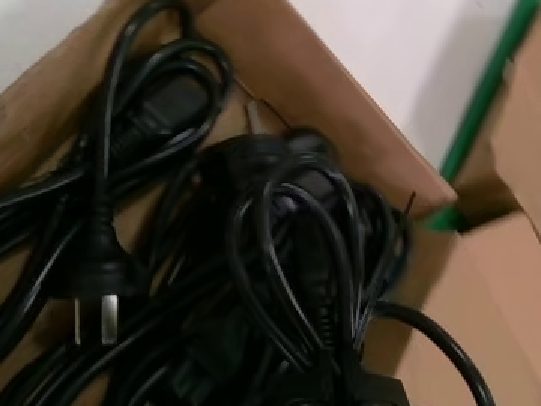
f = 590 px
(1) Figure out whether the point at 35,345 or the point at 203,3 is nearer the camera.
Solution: the point at 35,345
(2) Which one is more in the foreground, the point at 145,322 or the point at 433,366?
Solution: the point at 145,322
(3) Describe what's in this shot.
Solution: Bundled black power cables with plugs sit in an open brown cardboard box, with more cardboard and a green strip off to the right.
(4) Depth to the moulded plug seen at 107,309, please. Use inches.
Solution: 9.8 inches
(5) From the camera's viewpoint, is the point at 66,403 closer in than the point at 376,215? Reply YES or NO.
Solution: YES
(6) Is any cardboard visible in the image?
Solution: Yes, there is.
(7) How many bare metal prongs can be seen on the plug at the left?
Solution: Two metal prongs are visible on it.
